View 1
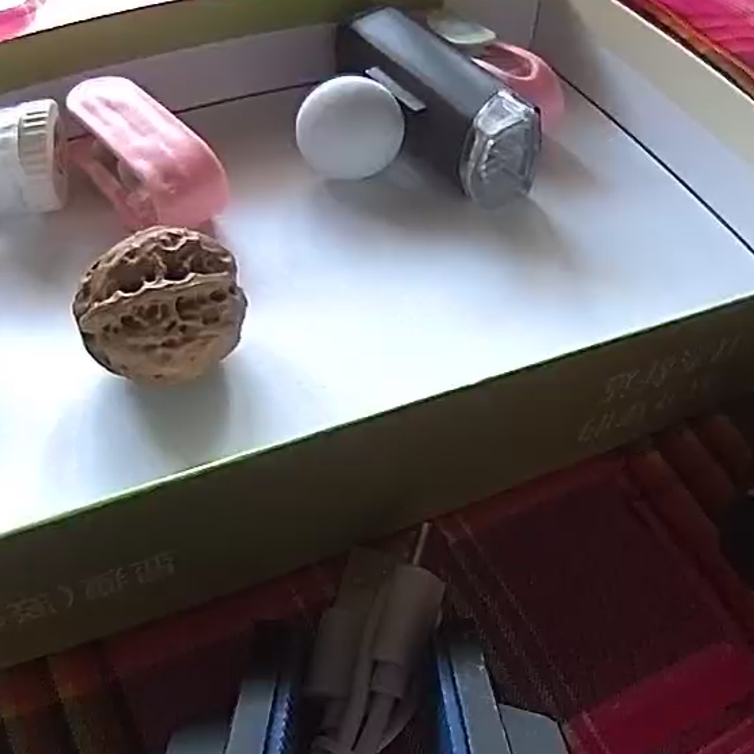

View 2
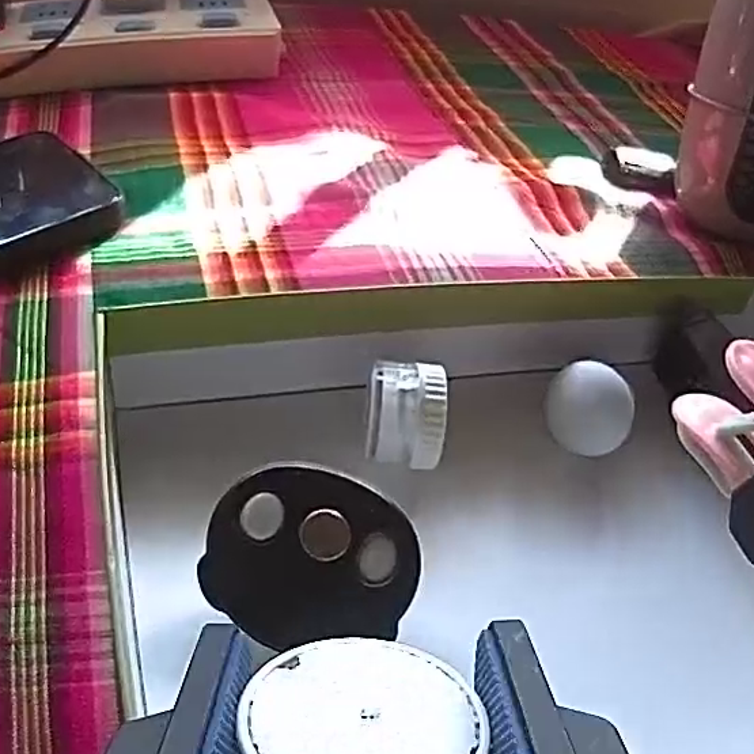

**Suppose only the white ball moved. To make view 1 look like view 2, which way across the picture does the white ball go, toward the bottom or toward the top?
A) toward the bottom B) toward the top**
A)

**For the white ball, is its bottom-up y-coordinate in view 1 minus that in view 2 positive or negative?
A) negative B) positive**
B)

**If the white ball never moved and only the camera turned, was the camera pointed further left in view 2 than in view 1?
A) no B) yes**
B)

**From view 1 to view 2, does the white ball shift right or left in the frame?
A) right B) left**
A)

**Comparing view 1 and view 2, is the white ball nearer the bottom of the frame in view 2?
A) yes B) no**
A)

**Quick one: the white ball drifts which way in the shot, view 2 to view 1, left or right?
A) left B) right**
A)

